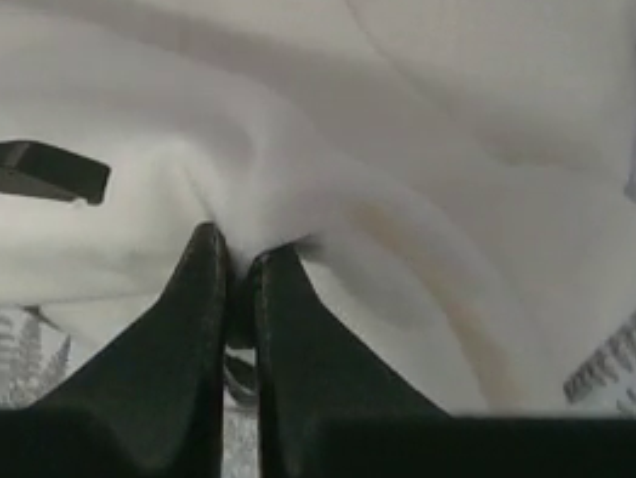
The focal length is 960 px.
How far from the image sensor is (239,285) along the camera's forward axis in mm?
116

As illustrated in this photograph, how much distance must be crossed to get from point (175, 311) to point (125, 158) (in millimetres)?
61

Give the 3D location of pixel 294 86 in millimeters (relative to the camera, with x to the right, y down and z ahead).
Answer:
(-8, -53, 324)

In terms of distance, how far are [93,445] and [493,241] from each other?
0.885 feet

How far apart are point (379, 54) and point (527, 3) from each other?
0.164 ft

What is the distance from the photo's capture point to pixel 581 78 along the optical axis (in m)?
0.282

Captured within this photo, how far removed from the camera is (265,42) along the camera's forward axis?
1.065 ft

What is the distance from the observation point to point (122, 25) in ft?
1.148

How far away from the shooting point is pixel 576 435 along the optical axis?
0.115 feet

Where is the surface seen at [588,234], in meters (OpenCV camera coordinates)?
(0.080, -0.002, 0.290)

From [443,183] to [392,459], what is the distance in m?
0.277

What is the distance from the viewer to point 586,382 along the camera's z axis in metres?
0.302

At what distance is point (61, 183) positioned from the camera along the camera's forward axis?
0.163 m

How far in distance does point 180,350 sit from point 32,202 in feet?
0.269

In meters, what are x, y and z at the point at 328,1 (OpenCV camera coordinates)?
(0.004, -0.079, 0.311)

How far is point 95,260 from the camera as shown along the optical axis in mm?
162

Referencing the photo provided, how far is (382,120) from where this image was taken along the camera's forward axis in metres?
0.313
